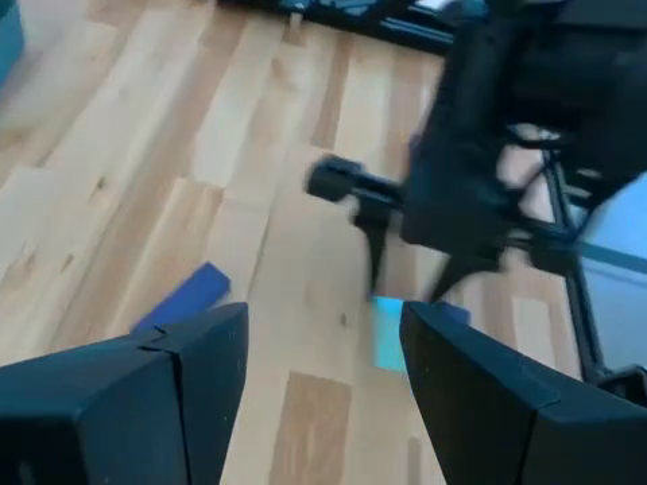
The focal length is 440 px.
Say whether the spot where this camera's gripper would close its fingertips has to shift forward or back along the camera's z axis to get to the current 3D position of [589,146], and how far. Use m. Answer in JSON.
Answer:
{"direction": "forward", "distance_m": 0.111}

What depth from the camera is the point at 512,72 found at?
245 mm

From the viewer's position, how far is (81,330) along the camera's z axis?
0.952 feet

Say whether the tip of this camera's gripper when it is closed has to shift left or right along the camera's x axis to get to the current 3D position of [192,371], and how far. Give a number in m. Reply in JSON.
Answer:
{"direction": "left", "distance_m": 0.021}

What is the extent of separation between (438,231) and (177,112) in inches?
11.58

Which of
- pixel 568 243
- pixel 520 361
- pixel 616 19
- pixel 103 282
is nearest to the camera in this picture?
pixel 520 361

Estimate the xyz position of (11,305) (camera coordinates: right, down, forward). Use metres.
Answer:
(-0.220, 0.044, 0.288)

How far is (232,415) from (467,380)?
4.5 cm

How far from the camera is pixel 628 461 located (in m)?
0.047

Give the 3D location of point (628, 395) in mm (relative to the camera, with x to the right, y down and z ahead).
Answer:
(211, 106, 319)

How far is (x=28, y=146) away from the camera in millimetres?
361

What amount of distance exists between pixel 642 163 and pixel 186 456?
0.244 m

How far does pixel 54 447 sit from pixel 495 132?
0.887 feet

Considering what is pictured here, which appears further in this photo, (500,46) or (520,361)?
(500,46)

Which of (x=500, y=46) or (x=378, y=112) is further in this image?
(x=378, y=112)

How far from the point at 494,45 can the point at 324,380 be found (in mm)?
236

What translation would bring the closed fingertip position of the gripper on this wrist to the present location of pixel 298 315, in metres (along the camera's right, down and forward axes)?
(-0.020, 0.036, 0.226)

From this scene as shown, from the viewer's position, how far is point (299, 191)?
40.3 cm

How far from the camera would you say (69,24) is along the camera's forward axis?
1.500 feet

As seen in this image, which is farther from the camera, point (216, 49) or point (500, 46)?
point (216, 49)

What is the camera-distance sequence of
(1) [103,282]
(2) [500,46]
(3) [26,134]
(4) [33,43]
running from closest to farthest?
(2) [500,46] → (1) [103,282] → (3) [26,134] → (4) [33,43]

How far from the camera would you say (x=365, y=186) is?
31.1 cm

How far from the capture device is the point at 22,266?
30.4 cm

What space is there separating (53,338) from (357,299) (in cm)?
22.6

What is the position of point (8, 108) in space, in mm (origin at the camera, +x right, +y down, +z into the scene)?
(-292, -125, 378)

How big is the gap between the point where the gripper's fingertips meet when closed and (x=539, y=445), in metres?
0.058

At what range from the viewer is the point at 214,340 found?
0.080 meters
